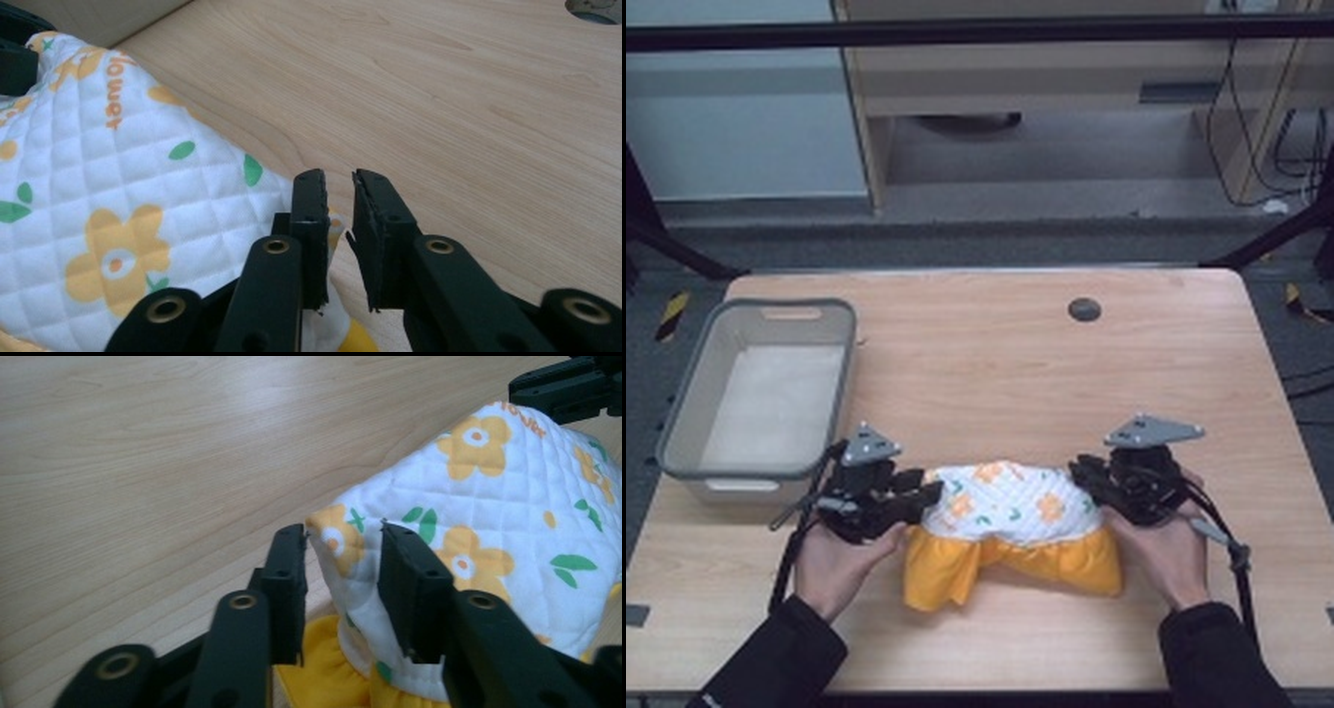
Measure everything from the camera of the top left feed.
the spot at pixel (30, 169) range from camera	10.9 cm
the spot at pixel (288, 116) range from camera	21.9 cm
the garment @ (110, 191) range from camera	10.5 cm
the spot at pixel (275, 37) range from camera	27.7 cm
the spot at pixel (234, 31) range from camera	28.8 cm
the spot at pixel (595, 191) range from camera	16.7 cm
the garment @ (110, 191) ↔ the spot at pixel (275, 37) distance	21.5 cm
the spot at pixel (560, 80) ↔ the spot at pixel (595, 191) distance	9.1 cm
